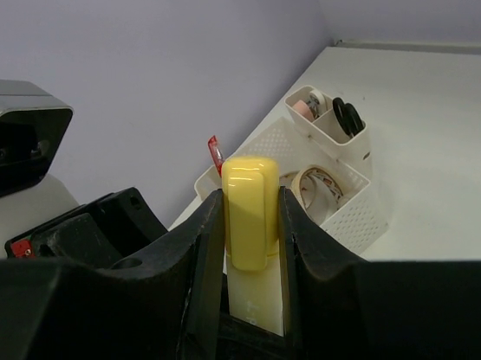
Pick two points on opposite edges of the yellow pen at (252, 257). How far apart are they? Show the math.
True size ≈ 7.3 cm
Endpoints: (249, 156), (254, 324)
Size in pixels = √((254 - 249)² + (324 - 156)²) = 168 px
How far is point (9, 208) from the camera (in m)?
0.14
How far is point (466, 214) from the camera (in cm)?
40.5
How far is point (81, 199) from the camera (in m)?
0.53
